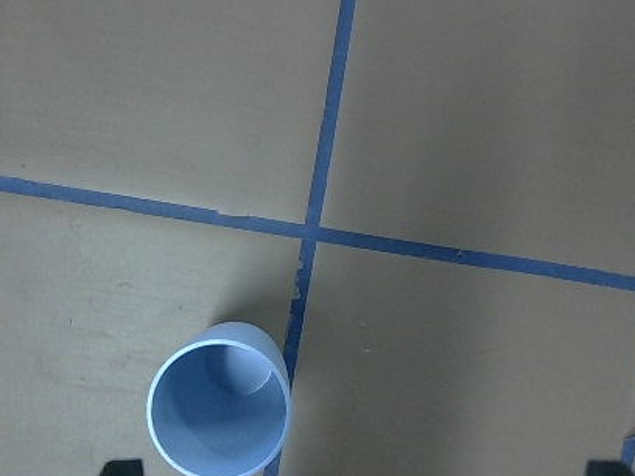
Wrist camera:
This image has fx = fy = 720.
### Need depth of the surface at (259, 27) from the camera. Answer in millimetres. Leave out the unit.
472

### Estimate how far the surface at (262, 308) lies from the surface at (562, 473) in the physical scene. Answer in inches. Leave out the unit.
9.3

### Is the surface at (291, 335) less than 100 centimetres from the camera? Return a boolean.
True

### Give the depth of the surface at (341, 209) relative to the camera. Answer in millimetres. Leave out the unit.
485

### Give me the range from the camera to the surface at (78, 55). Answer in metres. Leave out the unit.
0.472

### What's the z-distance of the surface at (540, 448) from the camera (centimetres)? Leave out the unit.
50.2

